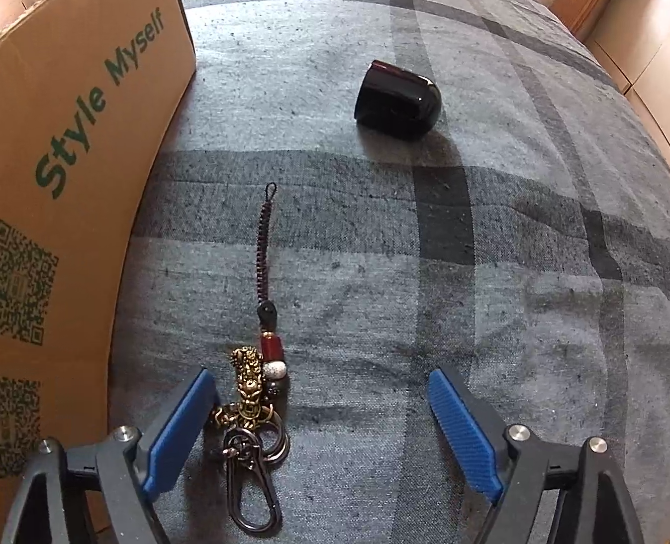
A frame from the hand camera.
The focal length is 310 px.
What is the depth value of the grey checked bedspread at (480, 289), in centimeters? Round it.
The camera is 12 cm from the grey checked bedspread at (480, 289).
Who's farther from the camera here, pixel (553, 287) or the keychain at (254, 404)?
Pixel (553, 287) is more distant.
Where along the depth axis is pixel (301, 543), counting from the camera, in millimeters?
About 84 mm from the camera.
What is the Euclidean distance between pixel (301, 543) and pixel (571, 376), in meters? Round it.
They're about 0.14 m apart.
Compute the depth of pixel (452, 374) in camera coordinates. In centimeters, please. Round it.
About 10 cm from the camera.
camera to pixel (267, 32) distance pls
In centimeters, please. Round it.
Roughly 20 cm.
